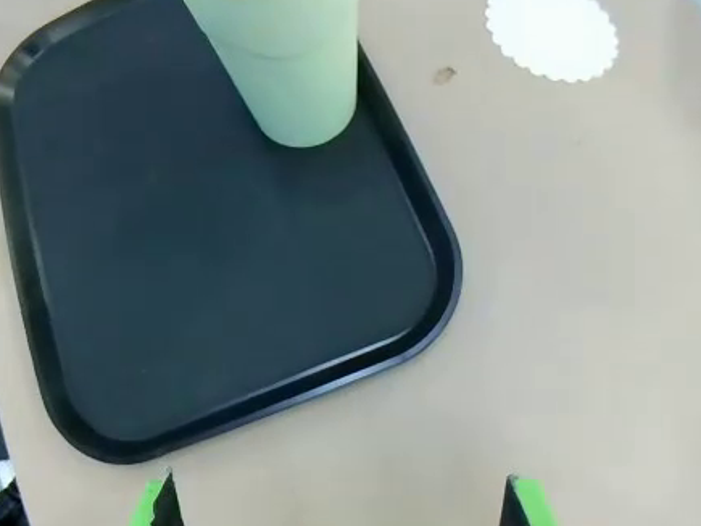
Please determine whether pixel column 700, row 486 is closer to the camera than the bare coaster located at column 551, row 28.
Yes

For this image, is pixel column 392, row 496 less than 20 centimeters away from the camera?
No

Please tell me the depth of pixel column 105, row 434 as seen from the camera. Reply in plain English.
I'd say 31.4 centimeters.

Distance of pixel column 521, row 420 from the lens? Reply in plain English.
31.0 centimeters, roughly.

Give me the range from the camera to pixel column 224, row 262. Reply in plain English.
About 33.9 centimeters from the camera.

Need depth of pixel column 601, row 357 from the camera. Reply in plain English.
It's about 31.6 centimeters away.

